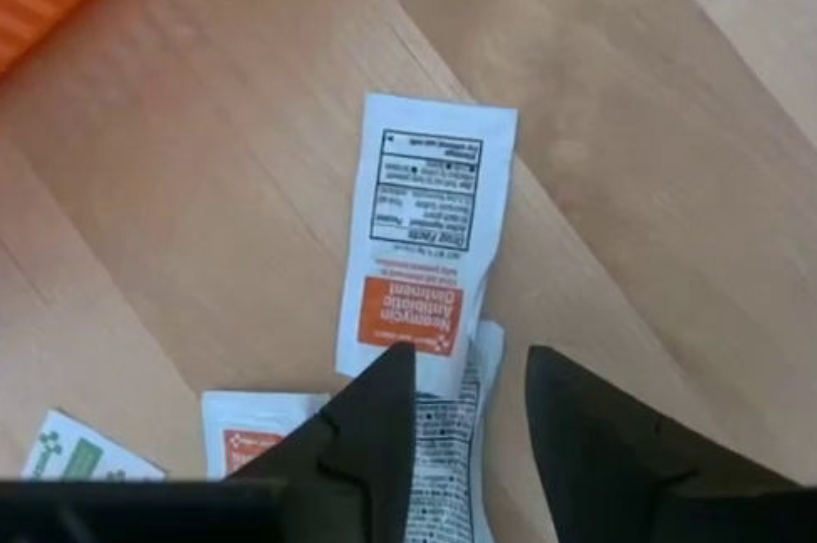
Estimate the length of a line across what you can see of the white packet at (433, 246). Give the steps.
True size: about 3.2 cm
Edges: (350, 237), (495, 254)
Size in the image = sqrt((495 - 350)^2 + (254 - 237)^2) = 146 px
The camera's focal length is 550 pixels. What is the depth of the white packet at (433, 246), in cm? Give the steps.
Depth = focal length * true size / size in the image = 550 * 3.2 / 146 = 12.1 cm
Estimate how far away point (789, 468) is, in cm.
11.0
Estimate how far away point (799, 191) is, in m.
0.11
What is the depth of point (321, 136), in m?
0.12
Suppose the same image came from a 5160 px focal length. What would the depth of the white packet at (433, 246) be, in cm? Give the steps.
Depth = focal length * true size / size in the image = 5160 * 3.2 / 146 = 113.1 cm
